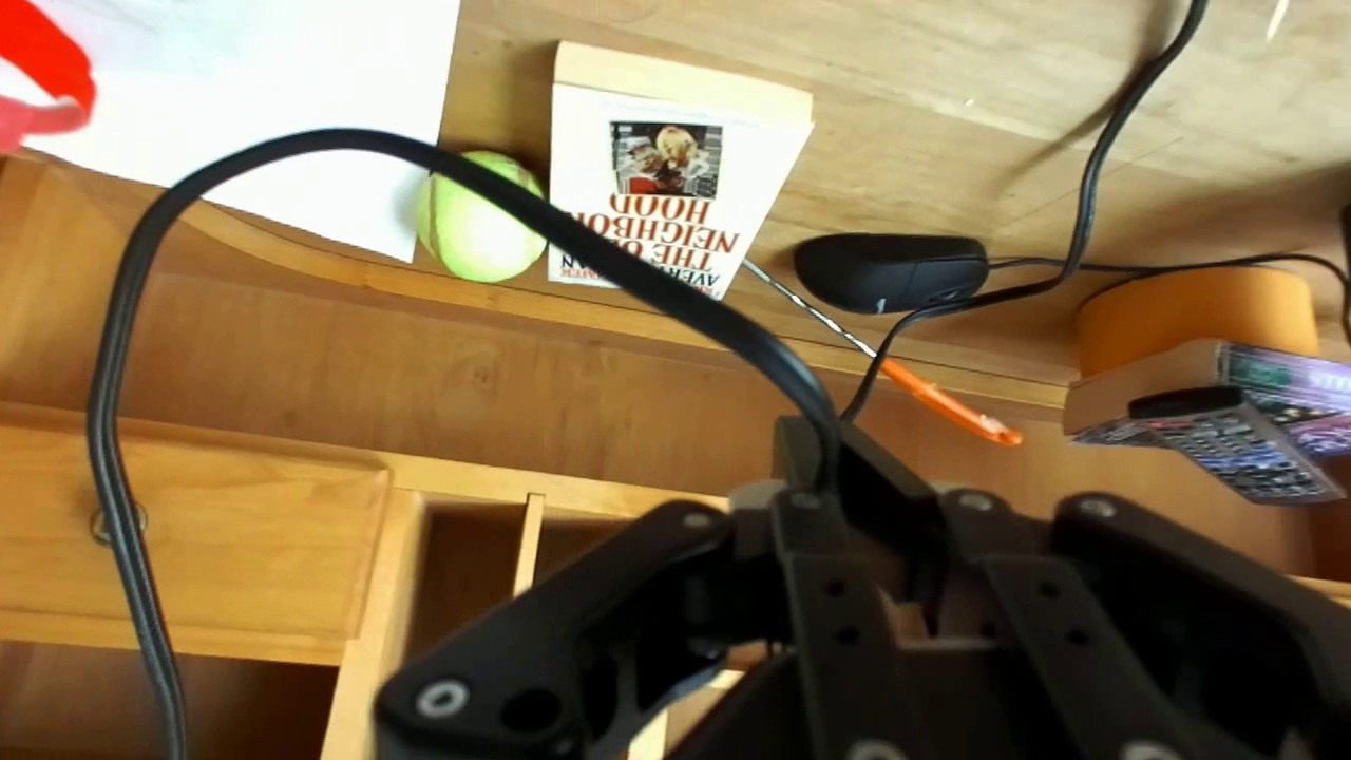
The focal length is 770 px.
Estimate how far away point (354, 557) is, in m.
0.366
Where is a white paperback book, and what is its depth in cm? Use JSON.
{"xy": [668, 170], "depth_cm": 34.8}
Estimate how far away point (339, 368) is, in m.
0.534
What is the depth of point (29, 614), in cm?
34.0
